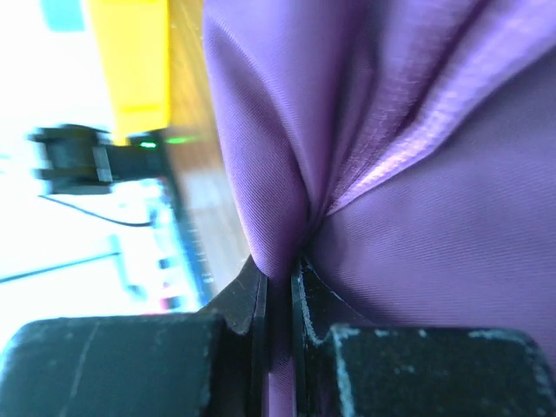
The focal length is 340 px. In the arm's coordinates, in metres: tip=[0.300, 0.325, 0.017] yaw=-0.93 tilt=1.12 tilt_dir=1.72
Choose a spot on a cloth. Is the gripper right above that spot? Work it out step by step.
Cloth: pixel (387, 128)
Going straight down, the gripper lands at: (291, 252)
Gap right in the image ≈ 0.054 m
Gap up in the image ≈ 0.064 m
Image right, in the arm's axes = (cos(yaw), sin(yaw)) = (cos(-0.93), sin(-0.93)) = (0.598, -0.802)
Image up, in the arm's axes = (-sin(yaw), cos(yaw)) = (0.802, 0.598)
Move = gap right * image right + gap up * image up = 0.054 * (0.598, -0.802) + 0.064 * (0.802, 0.598) = (0.084, -0.005) m
New position = tip + move = (0.300, 0.325) + (0.084, -0.005) = (0.384, 0.320) m
Distance to move = sqrt(0.084^2 + (-0.005)^2) = 0.084 m
Lined up (within 0.02 m)? 0.084 >= 0.02, so no
